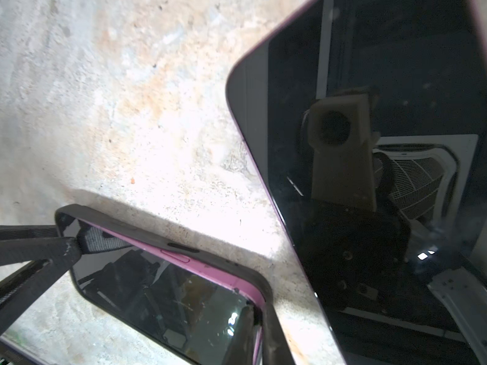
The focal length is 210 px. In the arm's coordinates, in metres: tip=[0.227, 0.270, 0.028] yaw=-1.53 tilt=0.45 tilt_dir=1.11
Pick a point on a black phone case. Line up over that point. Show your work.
Black phone case: at (220, 261)
Where the gripper would land: (257, 305)
Gap right in the picture ≈ -0.022 m
Gap up in the picture ≈ 0.017 m
Picture right, in the arm's axes = (cos(yaw), sin(yaw)) = (cos(-1.53), sin(-1.53)) = (0.041, -0.999)
Picture up, in the arm's axes = (-sin(yaw), cos(yaw)) = (0.999, 0.041)
Move = gap right · picture right + gap up · picture up = -0.022 · (0.041, -0.999) + 0.017 · (0.999, 0.041) = (0.016, 0.023) m
Target = tip + move = (0.227, 0.270) + (0.016, 0.023) = (0.243, 0.293) m
Distance to move = √(0.016² + 0.023²) = 0.028 m
Lined up to begin with (within 0.02 m)? 0.028 ≥ 0.02, so no
